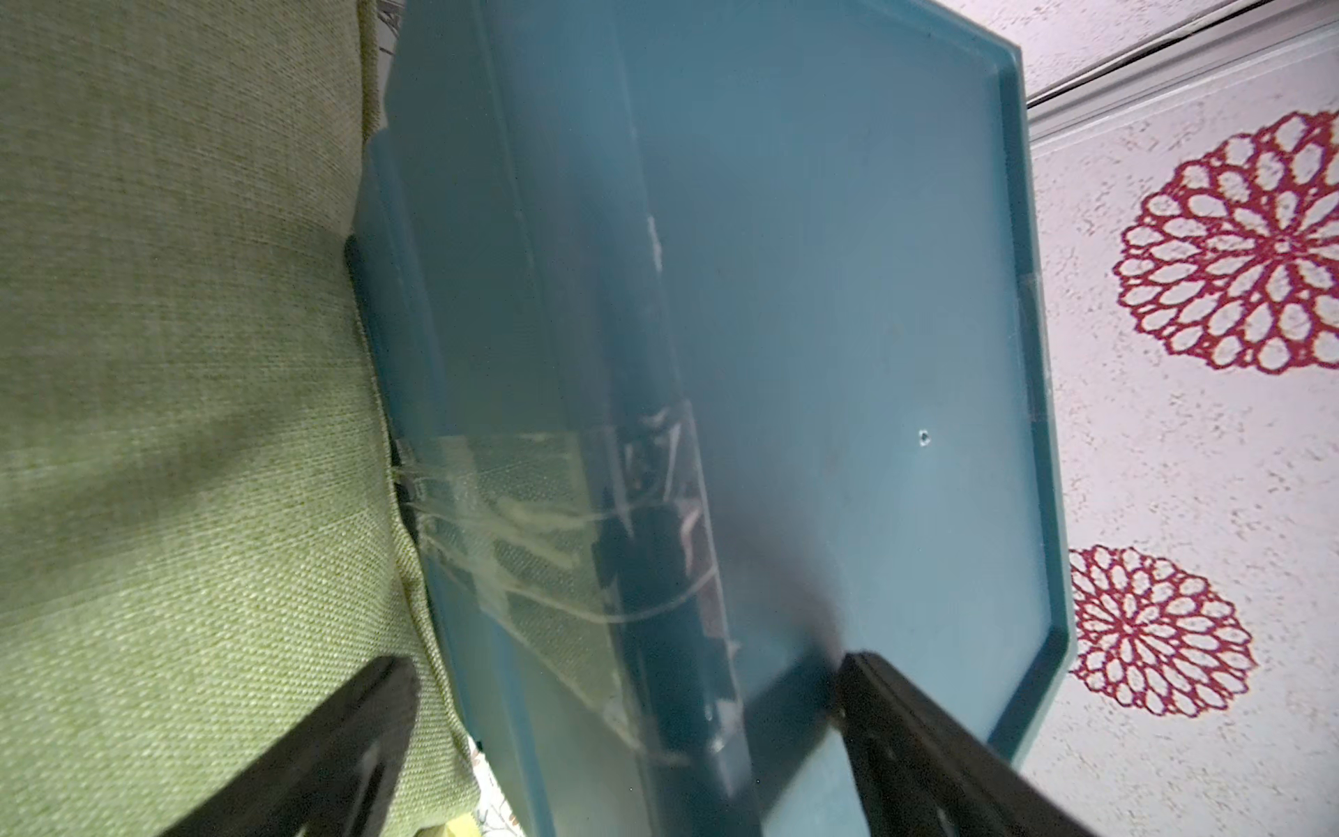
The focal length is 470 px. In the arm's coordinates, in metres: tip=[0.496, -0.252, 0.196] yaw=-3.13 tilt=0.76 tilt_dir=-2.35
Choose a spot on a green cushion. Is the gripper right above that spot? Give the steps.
Green cushion: at (211, 579)
Spot straight below the gripper: (638, 679)
Offset right in the image ≈ -0.077 m
Offset up in the image ≈ 0.013 m
Image right, in the arm's axes = (cos(yaw), sin(yaw)) = (cos(-3.13), sin(-3.13)) = (-1.000, -0.012)
Image up, in the arm's axes = (-sin(yaw), cos(yaw)) = (0.012, -1.000)
Move = offset right * image right + offset up * image up = -0.077 * (-1.000, -0.012) + 0.013 * (0.012, -1.000) = (0.077, -0.012) m
Target = tip + move = (0.496, -0.252) + (0.077, -0.012) = (0.573, -0.264) m
Length of the move = sqrt(0.077^2 + (-0.012)^2) = 0.078 m
Lined up (within 0.02 m)? 0.078 >= 0.02, so no
